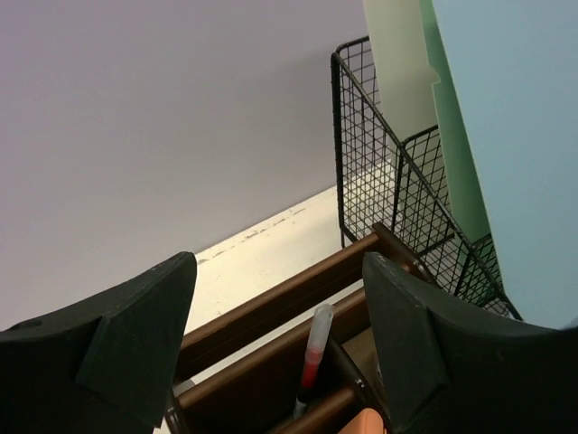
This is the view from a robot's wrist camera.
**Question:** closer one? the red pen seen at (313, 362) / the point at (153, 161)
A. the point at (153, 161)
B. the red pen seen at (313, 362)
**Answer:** B

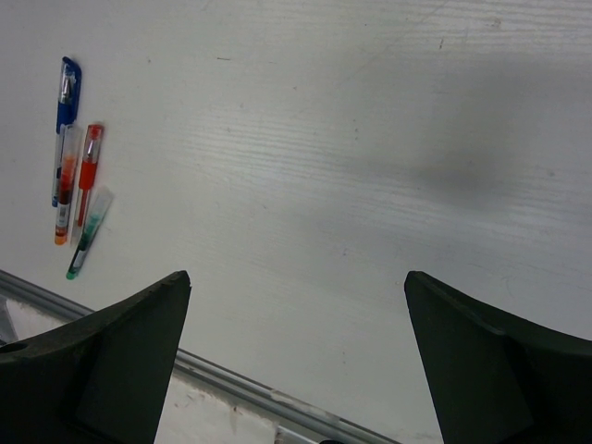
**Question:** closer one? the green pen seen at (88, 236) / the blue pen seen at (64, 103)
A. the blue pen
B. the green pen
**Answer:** A

